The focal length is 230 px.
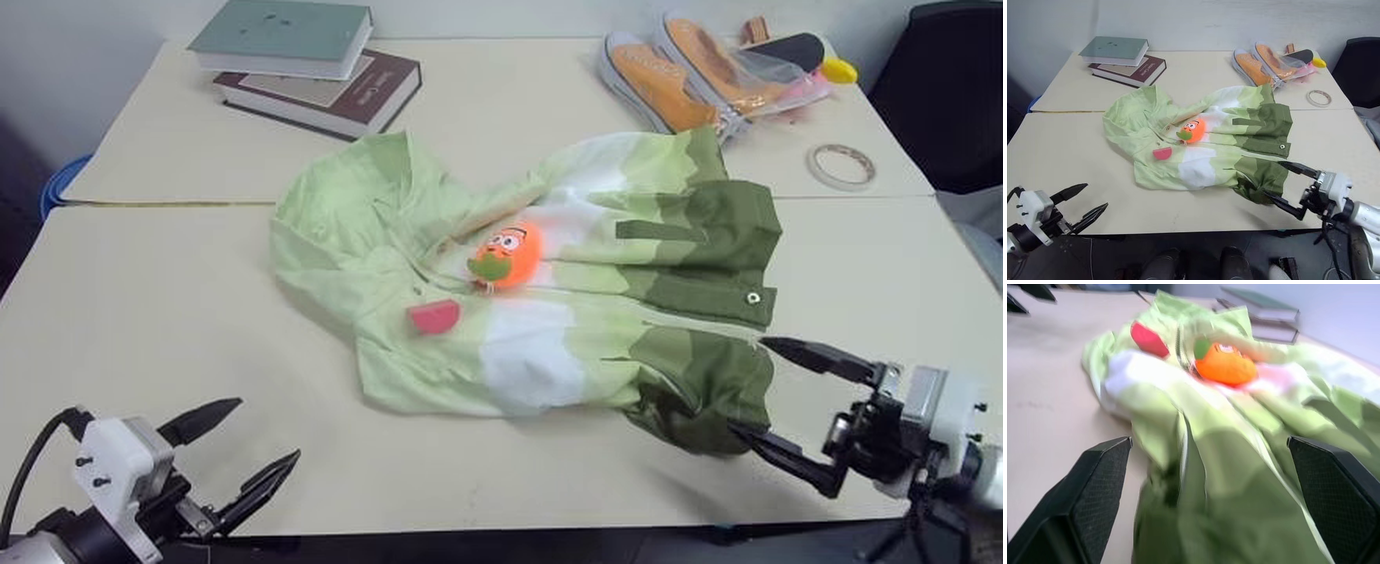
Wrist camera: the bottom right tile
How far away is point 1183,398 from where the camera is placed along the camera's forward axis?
20.9 cm

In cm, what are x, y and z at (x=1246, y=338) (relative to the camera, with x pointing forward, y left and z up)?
(31.8, -7.7, 11.8)

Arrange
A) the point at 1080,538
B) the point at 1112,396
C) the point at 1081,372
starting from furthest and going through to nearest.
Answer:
the point at 1081,372
the point at 1112,396
the point at 1080,538

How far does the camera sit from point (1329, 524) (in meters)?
0.07

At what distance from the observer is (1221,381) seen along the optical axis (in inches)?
11.67

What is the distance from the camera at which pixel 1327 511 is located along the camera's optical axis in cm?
7.4

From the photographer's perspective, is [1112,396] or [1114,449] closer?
[1114,449]

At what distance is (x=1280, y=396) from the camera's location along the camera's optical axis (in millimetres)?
274

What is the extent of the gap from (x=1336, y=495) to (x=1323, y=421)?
0.19 metres

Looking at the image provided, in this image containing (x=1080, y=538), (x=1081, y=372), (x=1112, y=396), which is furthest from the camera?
(x=1081, y=372)

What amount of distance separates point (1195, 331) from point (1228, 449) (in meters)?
0.23

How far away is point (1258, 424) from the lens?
0.791ft

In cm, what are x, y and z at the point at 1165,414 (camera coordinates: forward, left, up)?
(17.3, 1.9, 0.7)

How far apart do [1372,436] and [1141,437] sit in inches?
9.33

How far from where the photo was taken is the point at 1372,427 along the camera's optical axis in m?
0.24

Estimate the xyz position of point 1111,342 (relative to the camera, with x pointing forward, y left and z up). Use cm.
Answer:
(33.8, 11.7, 12.0)

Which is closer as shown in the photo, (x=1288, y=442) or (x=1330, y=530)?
(x=1330, y=530)

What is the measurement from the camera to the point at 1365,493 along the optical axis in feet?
0.20

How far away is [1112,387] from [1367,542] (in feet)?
0.61

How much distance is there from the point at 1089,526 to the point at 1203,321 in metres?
0.32

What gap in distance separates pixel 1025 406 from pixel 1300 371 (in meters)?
0.31

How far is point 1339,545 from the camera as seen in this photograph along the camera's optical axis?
6.8 cm

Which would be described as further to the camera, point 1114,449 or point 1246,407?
point 1246,407
